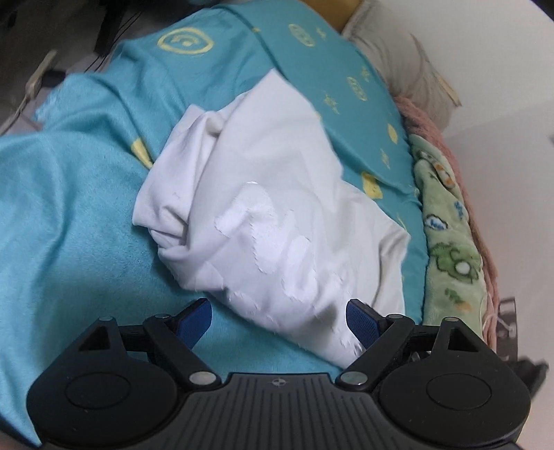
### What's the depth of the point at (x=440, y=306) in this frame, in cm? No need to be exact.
48 cm

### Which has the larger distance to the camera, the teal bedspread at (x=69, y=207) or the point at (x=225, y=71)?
the point at (x=225, y=71)

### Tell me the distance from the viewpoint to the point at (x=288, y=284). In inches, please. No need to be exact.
6 in

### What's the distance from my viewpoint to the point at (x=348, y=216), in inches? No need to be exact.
11 in

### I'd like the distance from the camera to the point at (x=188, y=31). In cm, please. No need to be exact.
24 cm

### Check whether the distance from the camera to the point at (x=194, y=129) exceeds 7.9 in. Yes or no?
no

